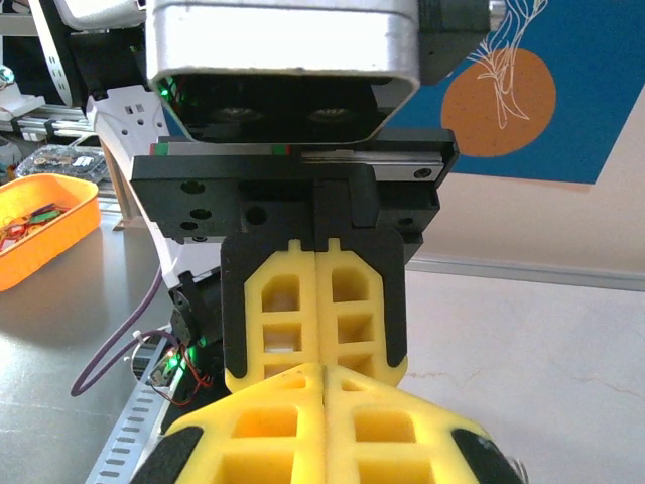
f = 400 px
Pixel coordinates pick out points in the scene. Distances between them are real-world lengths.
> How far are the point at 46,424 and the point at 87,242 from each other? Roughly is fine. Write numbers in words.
Thirty-three centimetres.
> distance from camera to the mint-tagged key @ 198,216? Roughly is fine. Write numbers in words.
Not visible.
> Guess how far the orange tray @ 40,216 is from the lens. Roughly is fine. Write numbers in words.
Sixty-eight centimetres.
